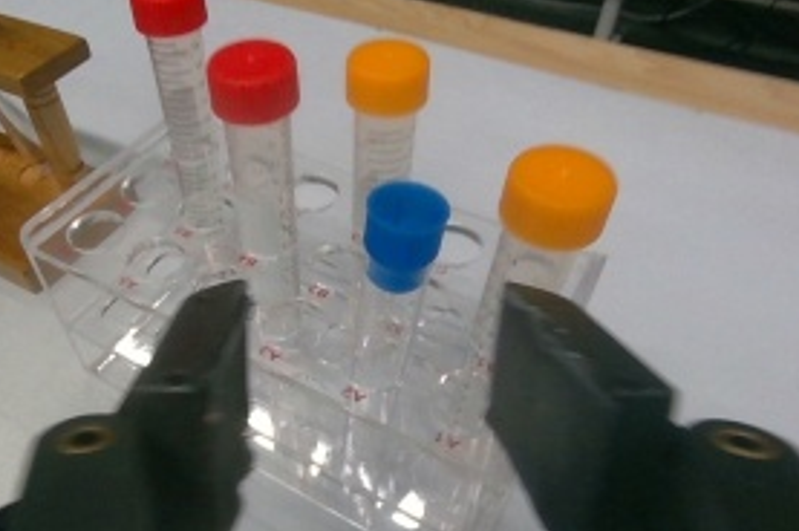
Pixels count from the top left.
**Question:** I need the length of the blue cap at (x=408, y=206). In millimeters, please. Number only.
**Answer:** 22

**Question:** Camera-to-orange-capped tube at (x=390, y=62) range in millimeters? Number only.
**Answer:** 152

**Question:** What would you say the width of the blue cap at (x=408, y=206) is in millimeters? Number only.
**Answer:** 14

